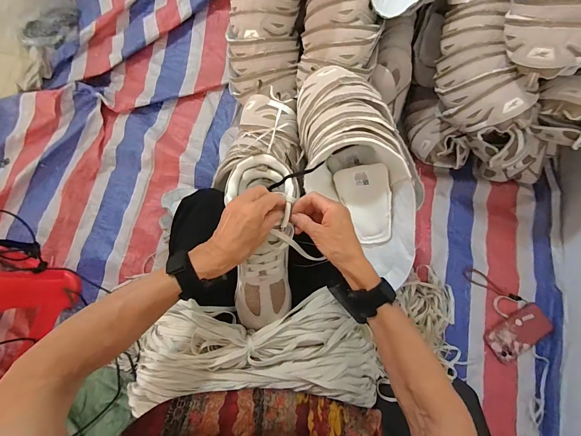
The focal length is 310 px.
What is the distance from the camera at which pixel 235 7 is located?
27.05 inches

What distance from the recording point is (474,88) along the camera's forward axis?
60.5cm

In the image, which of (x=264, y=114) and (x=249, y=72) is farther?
(x=249, y=72)

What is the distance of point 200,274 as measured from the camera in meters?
0.355

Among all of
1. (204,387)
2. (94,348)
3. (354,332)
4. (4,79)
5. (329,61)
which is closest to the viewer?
(94,348)

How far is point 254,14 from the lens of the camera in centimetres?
65.9

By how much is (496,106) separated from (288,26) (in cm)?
46.1

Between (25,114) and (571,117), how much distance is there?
4.217 ft

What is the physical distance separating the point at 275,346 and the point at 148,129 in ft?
2.394

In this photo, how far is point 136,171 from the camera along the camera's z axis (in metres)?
0.858

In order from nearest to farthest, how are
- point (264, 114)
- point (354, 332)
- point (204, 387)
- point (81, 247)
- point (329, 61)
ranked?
point (204, 387), point (354, 332), point (264, 114), point (329, 61), point (81, 247)

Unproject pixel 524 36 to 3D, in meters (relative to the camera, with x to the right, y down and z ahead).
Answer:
(0.397, -0.308, 0.524)

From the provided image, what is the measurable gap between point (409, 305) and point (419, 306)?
0.136 ft

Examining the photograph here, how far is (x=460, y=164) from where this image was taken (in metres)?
0.795

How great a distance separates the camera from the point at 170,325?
0.454 meters

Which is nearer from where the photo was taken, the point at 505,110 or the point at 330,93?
the point at 330,93

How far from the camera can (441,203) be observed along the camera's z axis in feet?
2.777

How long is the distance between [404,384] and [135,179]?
0.812m

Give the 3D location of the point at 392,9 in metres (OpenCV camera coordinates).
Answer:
(0.214, -0.436, 0.645)

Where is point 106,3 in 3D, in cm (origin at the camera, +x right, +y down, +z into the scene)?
(-58.4, -67.8, 97.6)

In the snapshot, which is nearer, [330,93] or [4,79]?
[330,93]

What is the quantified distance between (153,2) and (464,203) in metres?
1.138

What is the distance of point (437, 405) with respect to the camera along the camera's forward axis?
0.322m
